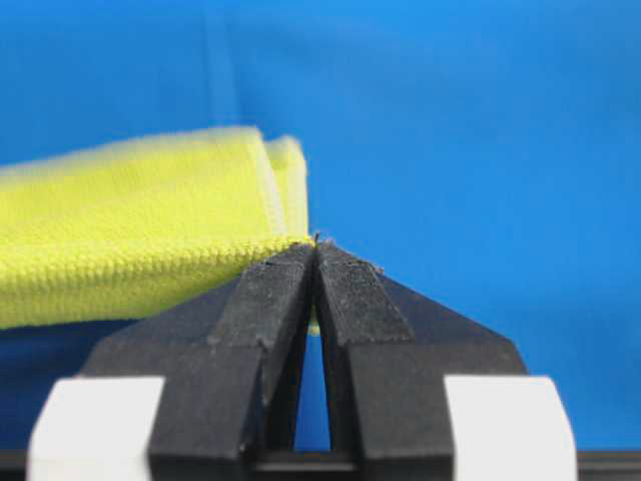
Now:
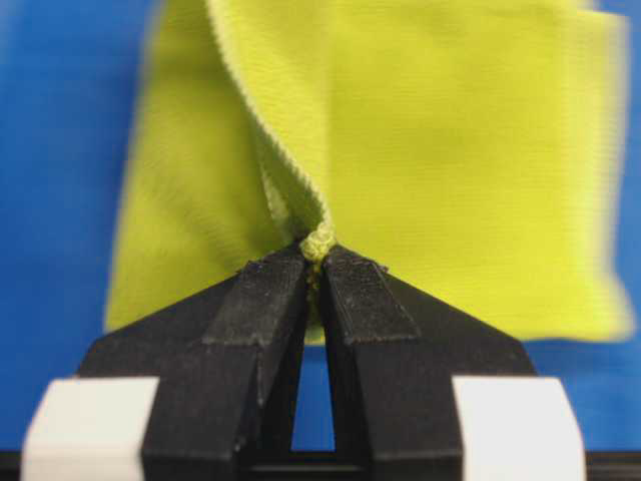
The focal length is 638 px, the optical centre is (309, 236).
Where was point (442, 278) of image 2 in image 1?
out of view
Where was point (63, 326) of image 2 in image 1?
out of view
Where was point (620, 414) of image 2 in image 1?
out of view
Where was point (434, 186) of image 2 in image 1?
out of view
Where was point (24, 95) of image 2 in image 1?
out of view
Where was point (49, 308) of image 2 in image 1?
out of view
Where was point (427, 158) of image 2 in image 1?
out of view
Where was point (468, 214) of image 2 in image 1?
out of view
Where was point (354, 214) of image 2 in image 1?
out of view
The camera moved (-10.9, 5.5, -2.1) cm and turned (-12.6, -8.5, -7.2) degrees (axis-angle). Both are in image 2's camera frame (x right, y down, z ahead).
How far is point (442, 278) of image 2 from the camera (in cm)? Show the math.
Same point in image 1: out of view, so can't triangulate
Estimated depth ~ 20.0 cm
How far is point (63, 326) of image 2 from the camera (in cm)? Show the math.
Same point in image 1: out of view, so can't triangulate
Estimated depth ~ 22.4 cm
